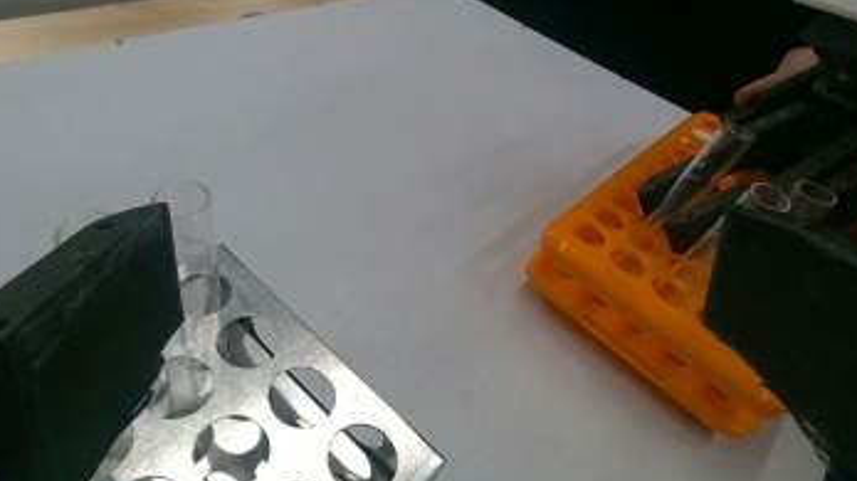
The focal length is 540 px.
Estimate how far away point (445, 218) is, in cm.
32.9
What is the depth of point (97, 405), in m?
0.067
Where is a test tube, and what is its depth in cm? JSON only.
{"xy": [732, 139], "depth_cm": 25.7}
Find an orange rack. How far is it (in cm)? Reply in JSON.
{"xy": [601, 267], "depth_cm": 25.0}
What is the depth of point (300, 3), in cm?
56.3
